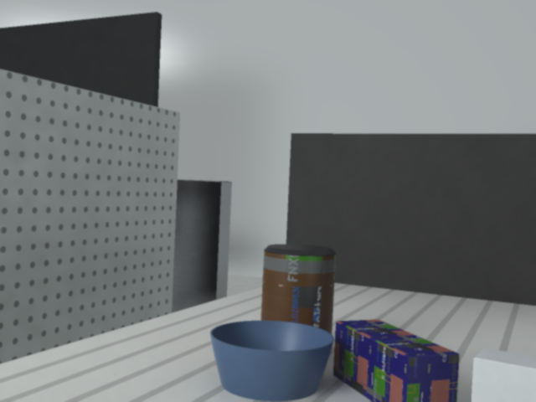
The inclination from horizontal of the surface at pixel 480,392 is 90°.
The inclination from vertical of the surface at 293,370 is 15°.
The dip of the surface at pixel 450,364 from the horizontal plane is 90°.
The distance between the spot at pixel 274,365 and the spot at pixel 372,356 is 8 centimetres.
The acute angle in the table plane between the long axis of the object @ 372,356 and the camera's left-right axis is 69°.
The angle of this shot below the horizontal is 1°.
